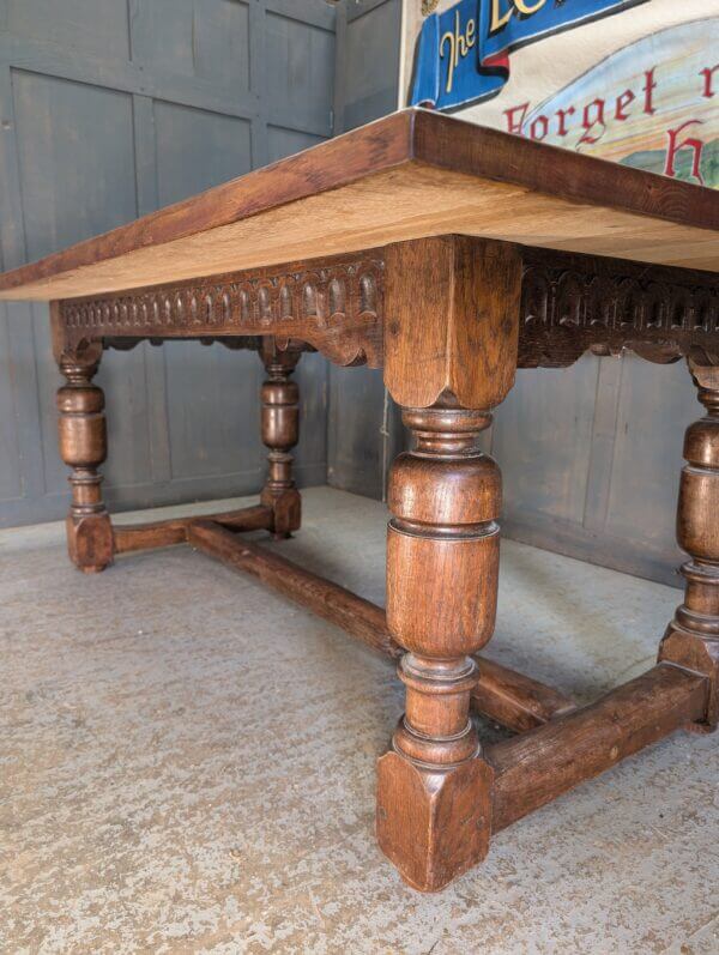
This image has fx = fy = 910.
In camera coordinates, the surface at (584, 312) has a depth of 97.8 cm.
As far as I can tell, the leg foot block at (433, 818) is 94.7 cm from the camera.
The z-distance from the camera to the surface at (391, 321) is 89.0 cm.
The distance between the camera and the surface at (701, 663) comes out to 126.1 cm.
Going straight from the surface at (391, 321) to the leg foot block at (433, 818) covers 51.4 cm.
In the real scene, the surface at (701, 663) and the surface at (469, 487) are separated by 57.2 cm, point to point.
